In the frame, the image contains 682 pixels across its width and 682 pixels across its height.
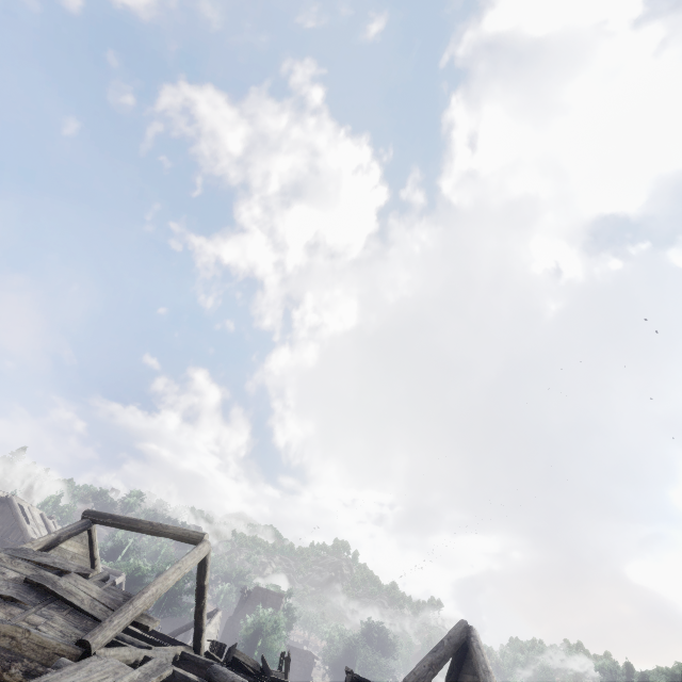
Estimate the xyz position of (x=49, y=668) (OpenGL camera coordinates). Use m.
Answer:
(-5.35, -6.02, -6.26)

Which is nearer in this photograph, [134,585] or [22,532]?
[22,532]

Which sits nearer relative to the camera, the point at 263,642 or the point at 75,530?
the point at 75,530

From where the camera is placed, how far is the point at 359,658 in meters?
48.3

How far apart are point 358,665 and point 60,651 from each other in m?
52.1

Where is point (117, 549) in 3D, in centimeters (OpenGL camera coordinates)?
(-2842, -2652, -4341)

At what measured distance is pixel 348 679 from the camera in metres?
10.4

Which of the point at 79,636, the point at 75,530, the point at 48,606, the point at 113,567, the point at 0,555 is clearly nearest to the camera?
the point at 79,636

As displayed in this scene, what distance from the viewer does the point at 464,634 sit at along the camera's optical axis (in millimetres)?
10523

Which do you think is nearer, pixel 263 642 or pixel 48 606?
pixel 48 606

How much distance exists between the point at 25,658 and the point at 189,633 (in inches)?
1984

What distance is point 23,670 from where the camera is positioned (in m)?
6.82

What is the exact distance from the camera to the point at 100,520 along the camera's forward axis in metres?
12.9

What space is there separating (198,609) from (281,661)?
4074 millimetres

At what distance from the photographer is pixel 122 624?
8.02 metres

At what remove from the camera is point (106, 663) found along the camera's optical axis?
6934 millimetres

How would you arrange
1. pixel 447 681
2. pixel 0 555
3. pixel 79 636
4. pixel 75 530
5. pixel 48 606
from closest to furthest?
pixel 79 636
pixel 48 606
pixel 0 555
pixel 447 681
pixel 75 530

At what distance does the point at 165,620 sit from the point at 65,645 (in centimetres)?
4718

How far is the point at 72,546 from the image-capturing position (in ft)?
40.3

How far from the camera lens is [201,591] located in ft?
41.1

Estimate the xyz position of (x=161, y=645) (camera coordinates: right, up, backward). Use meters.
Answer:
(-6.32, -10.71, -12.01)

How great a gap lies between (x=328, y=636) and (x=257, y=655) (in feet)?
129

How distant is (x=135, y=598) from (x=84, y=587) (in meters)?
1.56
